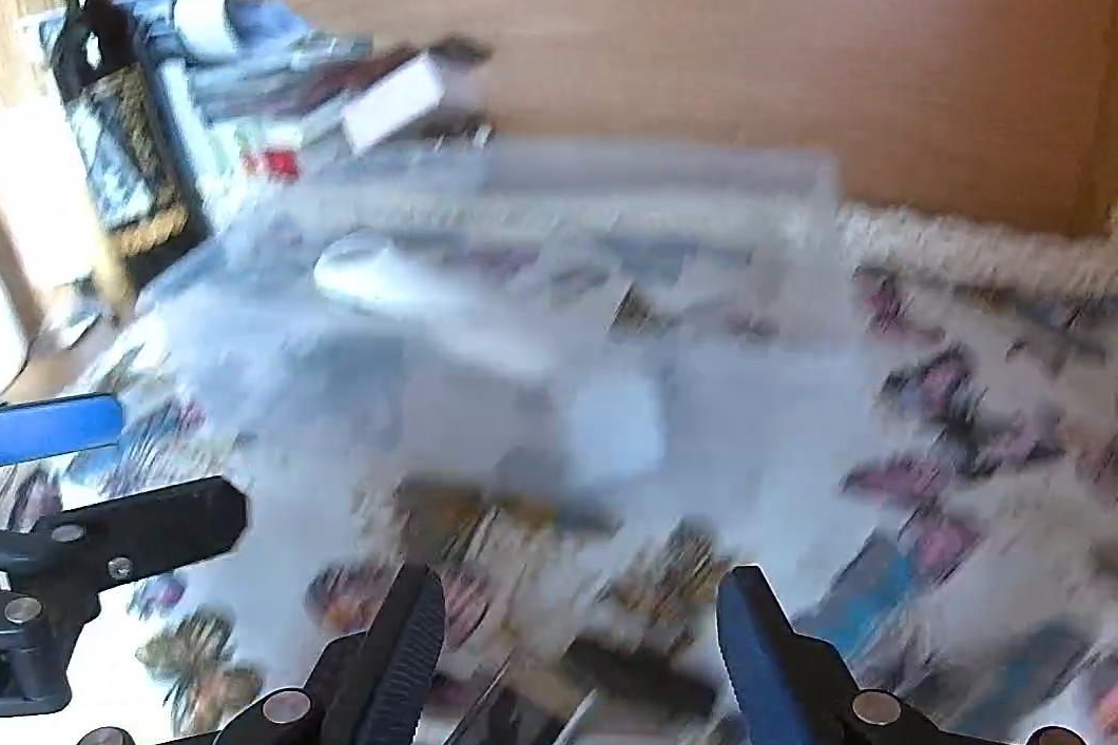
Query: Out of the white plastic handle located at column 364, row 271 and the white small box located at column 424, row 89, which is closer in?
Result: The white plastic handle
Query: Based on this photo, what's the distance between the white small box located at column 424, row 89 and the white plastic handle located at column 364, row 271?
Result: 15.5 cm
